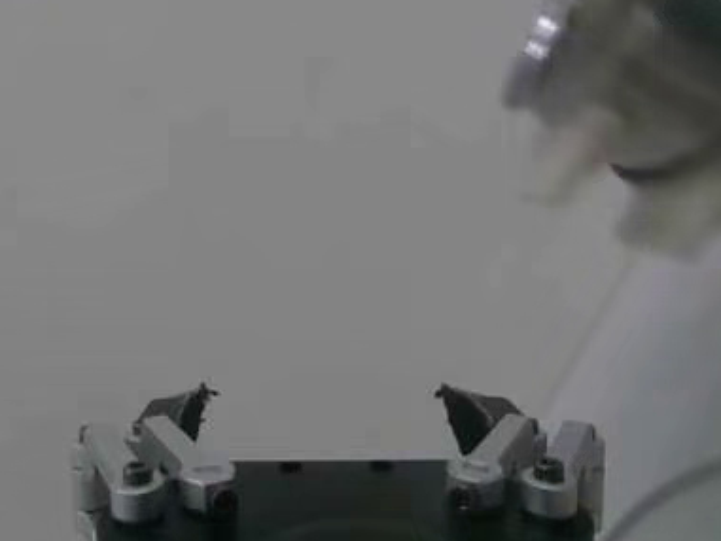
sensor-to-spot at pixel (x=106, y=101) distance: 50.1cm
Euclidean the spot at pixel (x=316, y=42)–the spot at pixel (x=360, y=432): 34.3cm
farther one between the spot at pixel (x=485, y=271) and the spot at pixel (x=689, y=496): the spot at pixel (x=485, y=271)
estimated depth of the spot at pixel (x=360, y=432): 57.3cm
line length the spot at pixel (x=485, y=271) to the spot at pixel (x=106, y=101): 35.7cm
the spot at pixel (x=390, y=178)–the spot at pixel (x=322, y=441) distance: 24.2cm
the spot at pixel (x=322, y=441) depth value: 56.6cm
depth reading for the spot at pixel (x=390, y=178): 53.3cm
